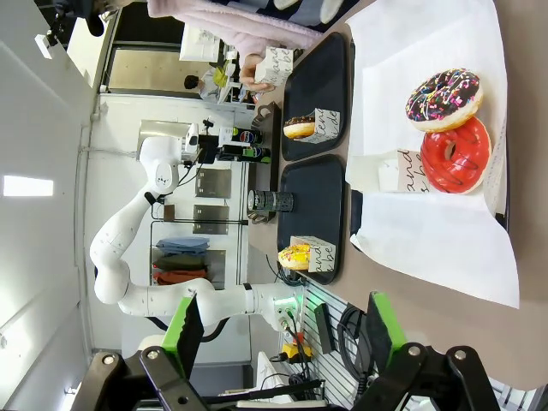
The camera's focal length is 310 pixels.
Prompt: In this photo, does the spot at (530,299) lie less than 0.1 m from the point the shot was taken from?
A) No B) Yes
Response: A) No

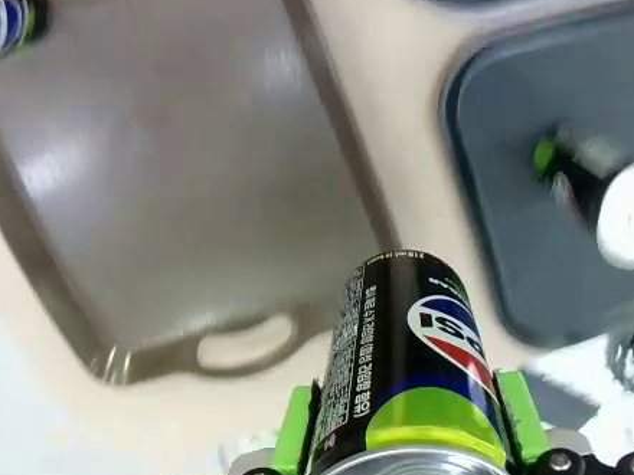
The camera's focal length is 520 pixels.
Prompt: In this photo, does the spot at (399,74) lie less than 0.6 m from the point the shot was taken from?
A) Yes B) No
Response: A) Yes

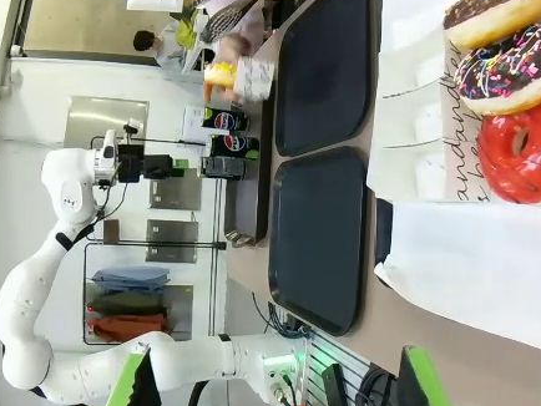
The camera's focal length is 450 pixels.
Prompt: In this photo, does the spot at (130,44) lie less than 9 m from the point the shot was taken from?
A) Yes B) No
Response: A) Yes

